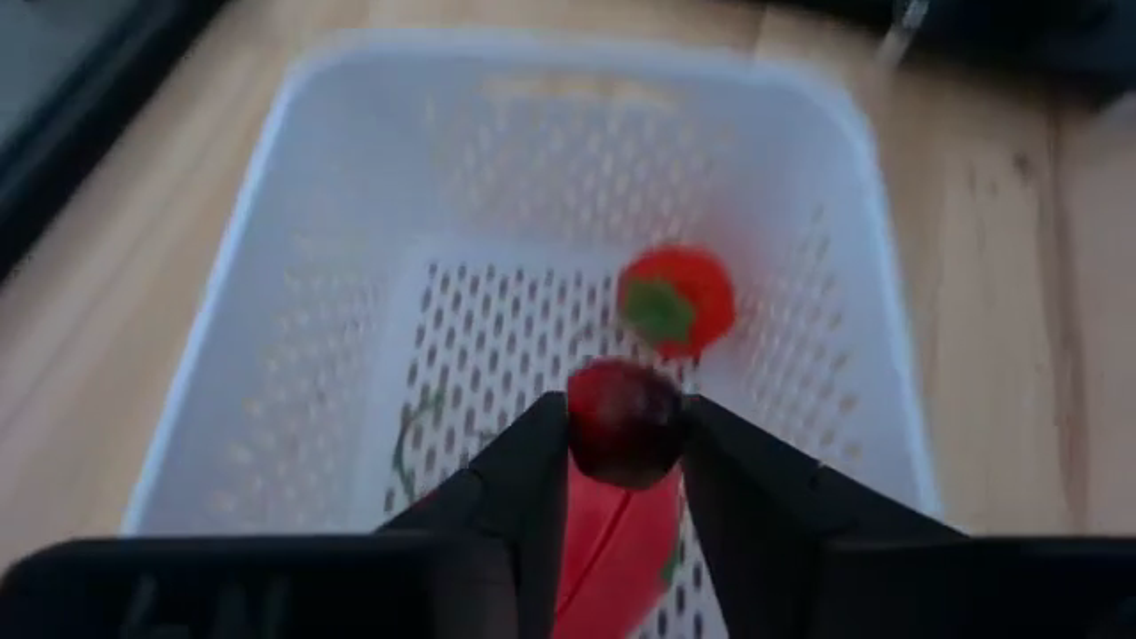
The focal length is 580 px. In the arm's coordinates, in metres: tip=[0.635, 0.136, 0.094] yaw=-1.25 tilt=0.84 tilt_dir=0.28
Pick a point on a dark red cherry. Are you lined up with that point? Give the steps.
Dark red cherry: pixel (623, 421)
Going straight down, the gripper lands at: (625, 425)
Error right in the picture ≈ -0.002 m
Error up in the picture ≈ -0.003 m
Picture right, in the arm's axes = (cos(yaw), sin(yaw)) = (cos(-1.25), sin(-1.25)) = (0.315, -0.949)
Picture up, in the arm's axes = (-sin(yaw), cos(yaw)) = (0.949, 0.315)
Move = error right * picture right + error up * picture up = -0.002 * (0.315, -0.949) + (-0.003) * (0.949, 0.315) = (-0.003, 0.001) m
Target = tip + move = (0.635, 0.136) + (-0.003, 0.001) = (0.632, 0.137) m
Distance to move = sqrt((-0.003)^2 + 0.001^2) = 0.003 m
Lined up (within 0.02 m)? 0.003 < 0.02, so yes
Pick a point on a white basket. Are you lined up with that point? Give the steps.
White basket: pixel (284, 338)
Going straight down, the gripper lands at: (625, 425)
Error right in the picture ≈ -0.085 m
Error up in the picture ≈ 0.033 m
Picture right, in the arm's axes = (cos(yaw), sin(yaw)) = (cos(-1.25), sin(-1.25)) = (0.315, -0.949)
Picture up, in the arm's axes = (-sin(yaw), cos(yaw)) = (0.949, 0.315)
Move = error right * picture right + error up * picture up = -0.085 * (0.315, -0.949) + 0.033 * (0.949, 0.315) = (0.005, 0.091) m
Target = tip + move = (0.635, 0.136) + (0.005, 0.091) = (0.640, 0.227) m
Distance to move = sqrt(0.005^2 + 0.091^2) = 0.091 m
Lined up (within 0.02 m)? 0.091 >= 0.02, so no
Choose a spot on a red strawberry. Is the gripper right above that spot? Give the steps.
Red strawberry: pixel (677, 297)
Going straight down, the gripper lands at: (625, 425)
Error right in the picture ≈ 0.026 m
Error up in the picture ≈ 0.061 m
Picture right, in the arm's axes = (cos(yaw), sin(yaw)) = (cos(-1.25), sin(-1.25)) = (0.315, -0.949)
Picture up, in the arm's axes = (-sin(yaw), cos(yaw)) = (0.949, 0.315)
Move = error right * picture right + error up * picture up = 0.026 * (0.315, -0.949) + 0.061 * (0.949, 0.315) = (0.066, -0.005) m
Target = tip + move = (0.635, 0.136) + (0.066, -0.005) = (0.701, 0.131) m
Distance to move = sqrt(0.066^2 + (-0.005)^2) = 0.066 m
Lined up (within 0.02 m)? 0.066 >= 0.02, so no
